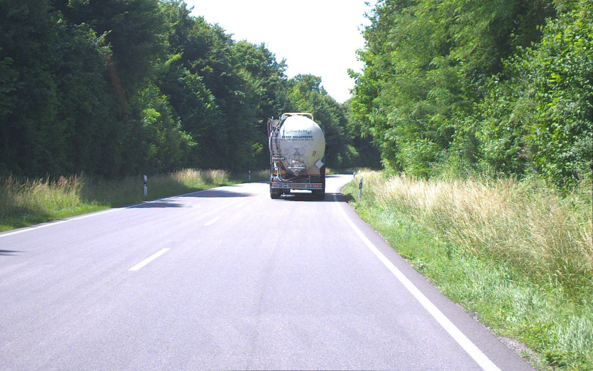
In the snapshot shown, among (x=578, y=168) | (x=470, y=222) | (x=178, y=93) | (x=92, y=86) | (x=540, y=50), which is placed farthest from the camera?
(x=178, y=93)

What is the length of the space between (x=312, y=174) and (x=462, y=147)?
33.2 ft

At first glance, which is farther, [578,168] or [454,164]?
[454,164]

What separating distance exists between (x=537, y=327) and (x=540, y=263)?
261 cm

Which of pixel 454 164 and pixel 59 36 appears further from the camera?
pixel 59 36

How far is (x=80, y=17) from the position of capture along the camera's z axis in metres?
51.9

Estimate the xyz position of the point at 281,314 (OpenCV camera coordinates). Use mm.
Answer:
(-131, 1365, 10957)

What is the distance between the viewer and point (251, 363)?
8.23 meters

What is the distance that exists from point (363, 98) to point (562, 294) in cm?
5586

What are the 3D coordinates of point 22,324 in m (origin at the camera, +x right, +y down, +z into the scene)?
(-2.58, 1.35, 10.06)

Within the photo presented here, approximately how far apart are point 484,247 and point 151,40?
134 feet

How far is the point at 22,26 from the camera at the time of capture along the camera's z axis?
135 feet

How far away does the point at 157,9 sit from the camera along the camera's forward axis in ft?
182

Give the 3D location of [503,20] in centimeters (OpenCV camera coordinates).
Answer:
(539, -413, 2727)

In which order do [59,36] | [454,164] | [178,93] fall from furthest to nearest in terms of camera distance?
[178,93]
[59,36]
[454,164]

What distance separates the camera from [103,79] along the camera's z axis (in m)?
49.4

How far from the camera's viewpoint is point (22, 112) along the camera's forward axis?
137 ft

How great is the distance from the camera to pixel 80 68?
1856 inches

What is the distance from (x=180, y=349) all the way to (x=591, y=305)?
14.2 feet

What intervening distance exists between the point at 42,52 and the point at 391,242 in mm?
25791

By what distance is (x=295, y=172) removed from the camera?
46261 millimetres

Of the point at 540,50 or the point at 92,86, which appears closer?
the point at 540,50

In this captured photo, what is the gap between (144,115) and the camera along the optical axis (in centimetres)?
6049
